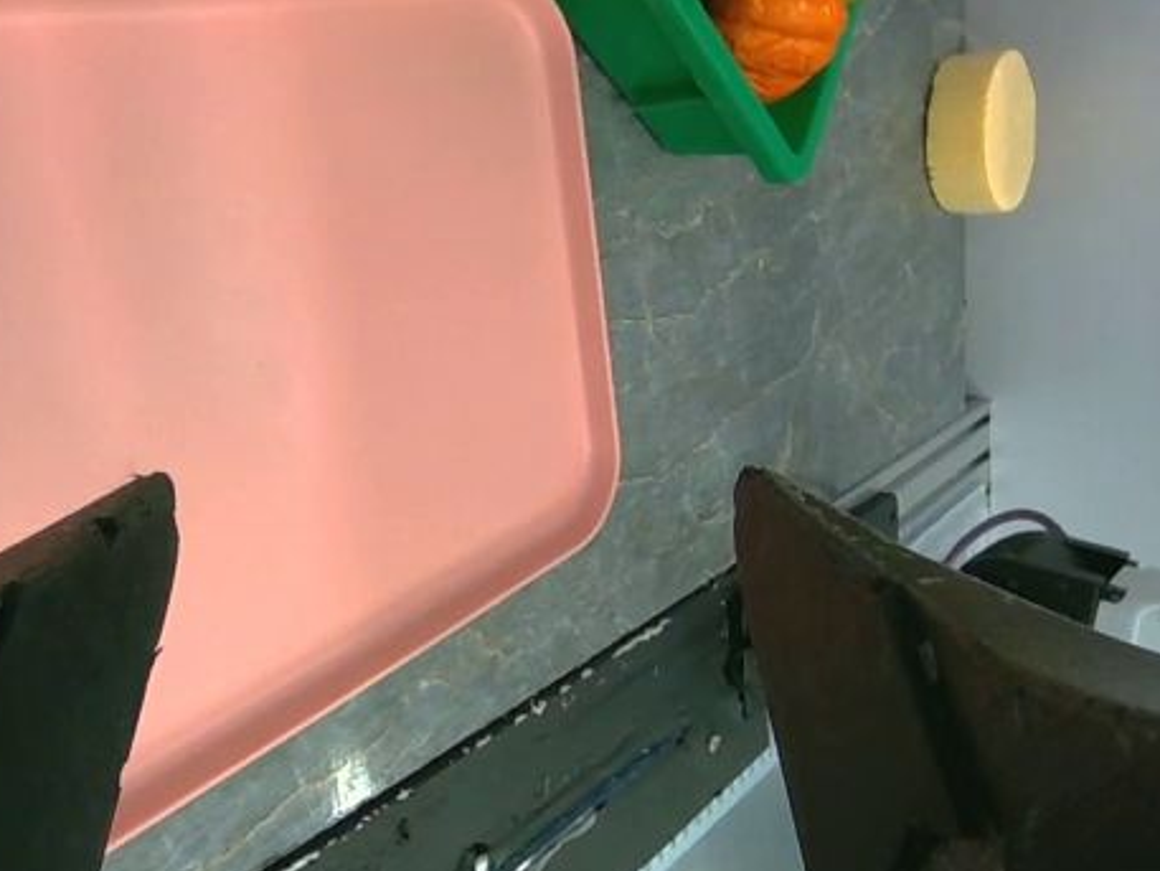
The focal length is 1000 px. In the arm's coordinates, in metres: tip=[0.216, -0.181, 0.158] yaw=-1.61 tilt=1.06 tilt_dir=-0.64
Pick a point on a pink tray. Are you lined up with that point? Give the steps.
Pink tray: pixel (1, 245)
Going straight down, the gripper lands at: (47, 416)
Offset right in the picture ~ -0.011 m
Offset up in the picture ~ 0.044 m
Picture right, in the arm's axes = (cos(yaw), sin(yaw)) = (cos(-1.61), sin(-1.61)) = (-0.039, -0.999)
Picture up, in the arm's axes = (-sin(yaw), cos(yaw)) = (0.999, -0.039)
Move = offset right * picture right + offset up * picture up = -0.011 * (-0.039, -0.999) + 0.044 * (0.999, -0.039) = (0.044, 0.009) m
Goal = tip + move = (0.216, -0.181) + (0.044, 0.009) = (0.260, -0.172) m
Distance to move = sqrt(0.044**2 + 0.009**2) = 0.045 m
Lined up (within 0.02 m)? 0.045 >= 0.02, so no
